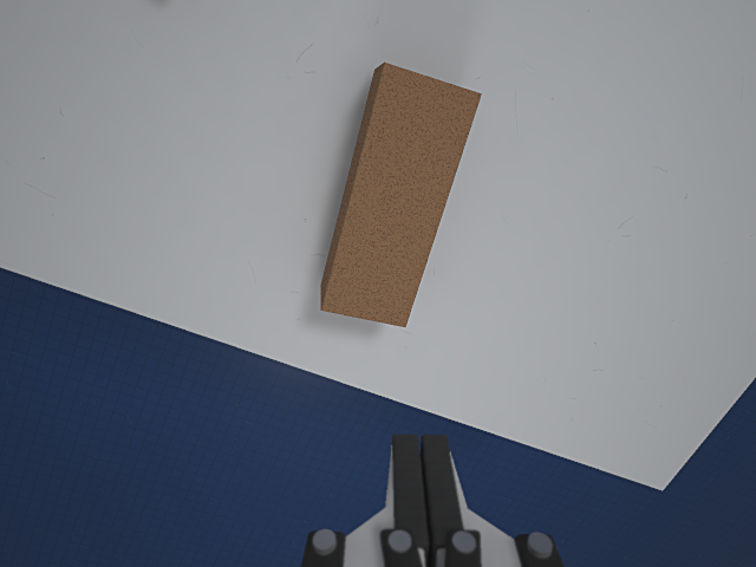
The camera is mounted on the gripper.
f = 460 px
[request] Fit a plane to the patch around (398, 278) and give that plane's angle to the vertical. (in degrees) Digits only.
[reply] 90
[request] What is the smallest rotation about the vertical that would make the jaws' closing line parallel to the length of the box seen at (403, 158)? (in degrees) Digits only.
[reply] 75
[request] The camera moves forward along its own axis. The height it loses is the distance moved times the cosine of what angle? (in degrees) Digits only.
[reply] 22
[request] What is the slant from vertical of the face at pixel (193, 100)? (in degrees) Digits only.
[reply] 90
